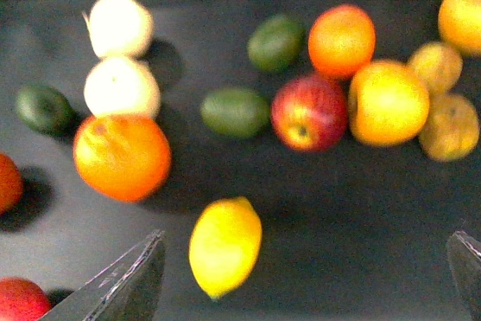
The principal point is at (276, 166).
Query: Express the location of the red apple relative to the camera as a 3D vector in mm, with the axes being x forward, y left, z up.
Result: (346, -34, 56)
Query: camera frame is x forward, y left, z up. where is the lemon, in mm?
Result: (302, 44, -69)
